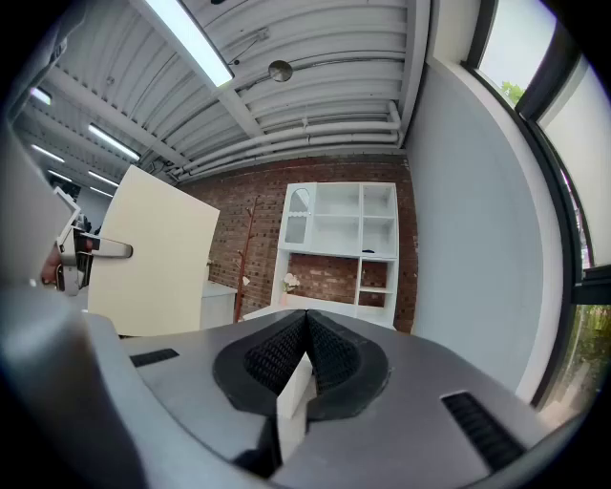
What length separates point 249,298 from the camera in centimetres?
160.6

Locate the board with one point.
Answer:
(158, 253)

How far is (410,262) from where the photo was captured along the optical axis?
1.218m

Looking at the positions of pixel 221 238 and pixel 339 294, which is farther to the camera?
pixel 221 238

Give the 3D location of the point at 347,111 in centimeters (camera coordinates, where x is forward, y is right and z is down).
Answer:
(134.1, 48.7, -151.2)

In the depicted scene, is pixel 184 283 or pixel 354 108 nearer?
pixel 184 283

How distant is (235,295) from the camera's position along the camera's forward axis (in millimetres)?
1541

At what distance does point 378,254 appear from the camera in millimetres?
1031

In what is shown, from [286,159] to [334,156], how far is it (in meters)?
0.667

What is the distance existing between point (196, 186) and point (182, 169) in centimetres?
46.7

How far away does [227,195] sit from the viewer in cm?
206.7

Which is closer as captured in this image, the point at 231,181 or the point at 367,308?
the point at 367,308

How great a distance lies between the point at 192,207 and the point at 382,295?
1.496 m

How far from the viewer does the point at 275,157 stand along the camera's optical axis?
6.280 feet

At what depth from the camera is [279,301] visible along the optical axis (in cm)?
127.2

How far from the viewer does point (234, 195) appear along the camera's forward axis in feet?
6.630

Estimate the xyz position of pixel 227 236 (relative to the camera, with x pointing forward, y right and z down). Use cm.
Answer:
(189.1, -109.6, -4.3)

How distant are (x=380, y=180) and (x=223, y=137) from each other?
245.8 centimetres
